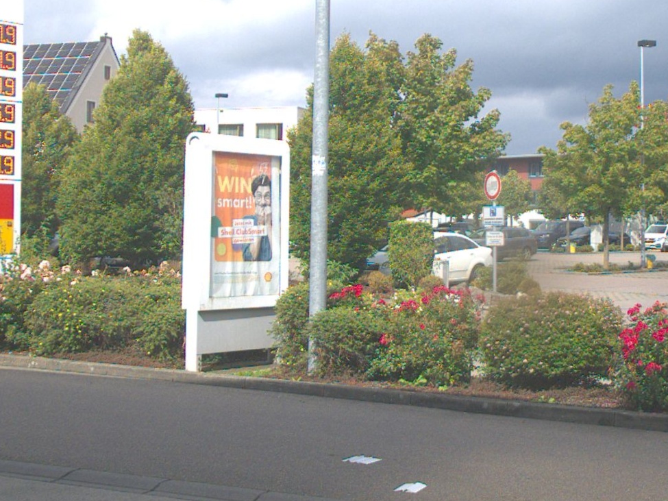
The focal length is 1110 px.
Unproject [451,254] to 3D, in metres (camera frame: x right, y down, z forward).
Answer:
(3.14, 0.11, 29.51)

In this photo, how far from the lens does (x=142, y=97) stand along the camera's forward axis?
109 feet

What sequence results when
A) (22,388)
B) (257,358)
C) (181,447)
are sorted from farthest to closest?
1. (257,358)
2. (22,388)
3. (181,447)

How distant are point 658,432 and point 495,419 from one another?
55.5 inches

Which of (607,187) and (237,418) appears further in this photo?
(607,187)

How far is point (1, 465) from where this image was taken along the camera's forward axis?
788 cm

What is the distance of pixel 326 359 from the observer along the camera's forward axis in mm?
11680

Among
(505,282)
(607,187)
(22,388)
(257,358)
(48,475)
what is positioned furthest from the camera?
(607,187)

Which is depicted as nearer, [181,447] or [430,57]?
[181,447]

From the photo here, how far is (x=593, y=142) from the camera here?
38.5 meters

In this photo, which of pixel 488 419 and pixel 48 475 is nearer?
pixel 48 475

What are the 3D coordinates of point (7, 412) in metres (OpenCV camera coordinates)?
(-2.85, 1.35, 9.89)

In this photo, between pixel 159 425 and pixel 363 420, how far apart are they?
5.55ft

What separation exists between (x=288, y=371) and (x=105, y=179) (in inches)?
823

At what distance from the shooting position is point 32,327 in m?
14.3

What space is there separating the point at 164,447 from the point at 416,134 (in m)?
22.9

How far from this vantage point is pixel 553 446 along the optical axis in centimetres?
823

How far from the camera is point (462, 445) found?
8.31 meters

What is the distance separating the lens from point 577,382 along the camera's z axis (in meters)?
10.6

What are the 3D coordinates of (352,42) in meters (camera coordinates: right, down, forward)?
(0.47, -4.93, 27.45)

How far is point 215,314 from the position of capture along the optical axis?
43.3 ft

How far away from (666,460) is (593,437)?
92 centimetres

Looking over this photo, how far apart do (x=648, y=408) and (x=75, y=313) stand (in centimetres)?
722
